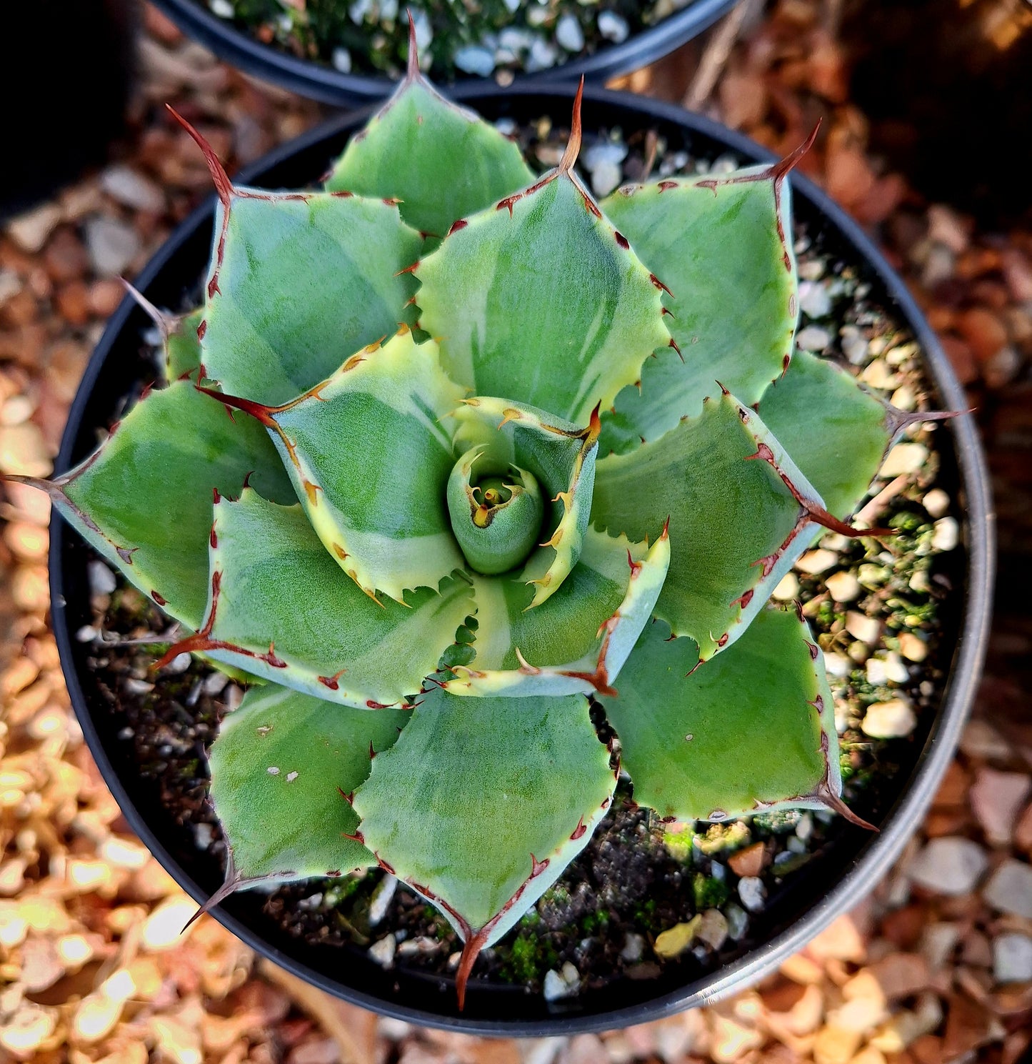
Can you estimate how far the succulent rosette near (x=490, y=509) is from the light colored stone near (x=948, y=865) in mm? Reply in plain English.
About 178 mm, straight-line.
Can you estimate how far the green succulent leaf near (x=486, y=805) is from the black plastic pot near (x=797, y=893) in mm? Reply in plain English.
About 72 mm, straight-line.
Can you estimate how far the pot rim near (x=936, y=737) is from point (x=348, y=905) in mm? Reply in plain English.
About 116 mm, straight-line.
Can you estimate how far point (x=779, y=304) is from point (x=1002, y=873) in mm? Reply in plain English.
About 173 mm, straight-line.
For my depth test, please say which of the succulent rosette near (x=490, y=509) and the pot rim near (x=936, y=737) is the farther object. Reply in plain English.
The pot rim, I'd say.
